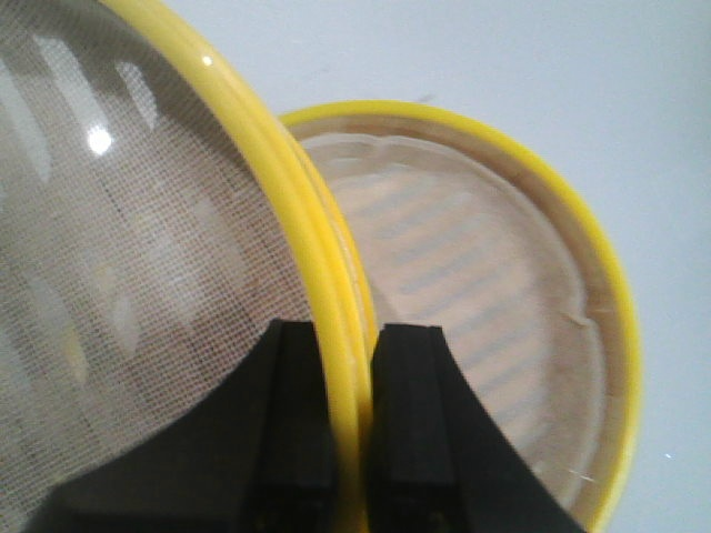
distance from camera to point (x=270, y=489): 7 cm
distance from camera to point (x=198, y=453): 7 cm
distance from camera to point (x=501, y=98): 30 cm
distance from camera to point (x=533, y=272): 28 cm
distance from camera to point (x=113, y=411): 14 cm
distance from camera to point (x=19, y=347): 14 cm
